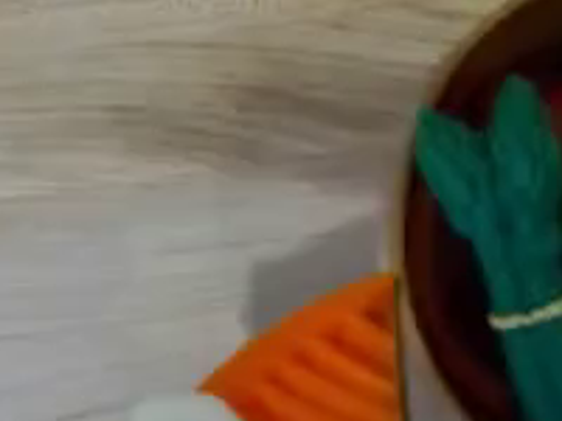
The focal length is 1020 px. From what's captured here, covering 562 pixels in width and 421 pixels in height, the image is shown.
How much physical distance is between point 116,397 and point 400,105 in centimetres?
13.5

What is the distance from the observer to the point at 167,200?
34.7 centimetres

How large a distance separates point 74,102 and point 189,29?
4.5 centimetres

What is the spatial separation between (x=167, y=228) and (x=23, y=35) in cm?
7.9

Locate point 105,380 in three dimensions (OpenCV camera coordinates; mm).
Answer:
(-57, 56, 343)

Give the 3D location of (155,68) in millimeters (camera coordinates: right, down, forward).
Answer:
(-40, -46, 351)

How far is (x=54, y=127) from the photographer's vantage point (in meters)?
0.35

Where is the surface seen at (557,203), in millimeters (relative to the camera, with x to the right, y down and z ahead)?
(69, -2, 251)

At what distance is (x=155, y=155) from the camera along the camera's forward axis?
348 millimetres

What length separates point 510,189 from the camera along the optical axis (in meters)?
0.25

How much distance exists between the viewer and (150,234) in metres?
0.35

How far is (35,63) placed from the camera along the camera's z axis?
353 millimetres

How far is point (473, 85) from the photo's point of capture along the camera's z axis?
0.27 metres

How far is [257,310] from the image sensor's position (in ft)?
1.12

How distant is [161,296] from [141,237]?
0.067 feet

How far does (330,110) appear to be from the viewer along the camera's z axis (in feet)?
1.14

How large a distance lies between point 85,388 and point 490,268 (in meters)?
0.15
